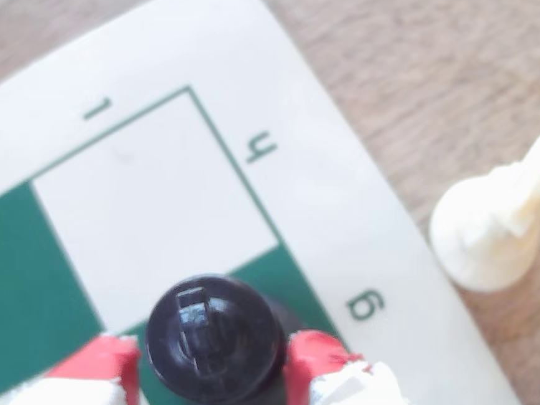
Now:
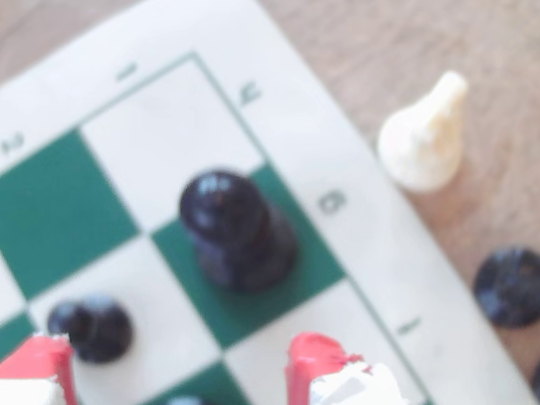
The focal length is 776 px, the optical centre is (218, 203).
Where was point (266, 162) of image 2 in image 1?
[279, 244]
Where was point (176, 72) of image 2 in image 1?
[164, 112]
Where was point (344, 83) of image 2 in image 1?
[387, 138]
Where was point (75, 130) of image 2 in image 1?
[26, 185]
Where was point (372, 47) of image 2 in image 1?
[426, 90]
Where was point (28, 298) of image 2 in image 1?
out of view
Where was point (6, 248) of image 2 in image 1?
out of view
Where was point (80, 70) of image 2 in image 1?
[37, 104]
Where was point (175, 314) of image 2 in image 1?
out of view
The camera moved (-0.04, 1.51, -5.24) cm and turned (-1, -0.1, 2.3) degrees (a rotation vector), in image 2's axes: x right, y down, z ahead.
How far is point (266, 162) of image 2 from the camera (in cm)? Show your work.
In image 1: (279, 244)
Lens distortion: small
With the camera's turn undone = (279, 244) rotated by (1, 0.1, -2.3) degrees = (282, 228)
Parallax in y = 228 - 162 = 66 px
Pixels from centre = 228 - 203 = 25 px
Depth = (focal length · move down - pixels from centre · move ahead) / parallax = (776 · 1.51 - 25 · (-5.24)) / 66 = (1171.76 - (-131)) / 66 = 1302.76 / 66 = 19.7 cm
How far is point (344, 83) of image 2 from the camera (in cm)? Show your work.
In image 1: (387, 138)
Lens distortion: small
With the camera's turn undone = (387, 138) rotated by (1, 0.1, -2.3) degrees = (386, 118)
Parallax in x = 386 - 344 = 42 px
Pixels from centre = 386 - 218 = 168 px
Depth = (focal length · move right - pixels from centre · move ahead) / parallax = (776 · (-0.04) - 168 · (-5.24)) / 42 = (-31.04 - (-880.32)) / 42 = 849.28 / 42 = 20.2 cm
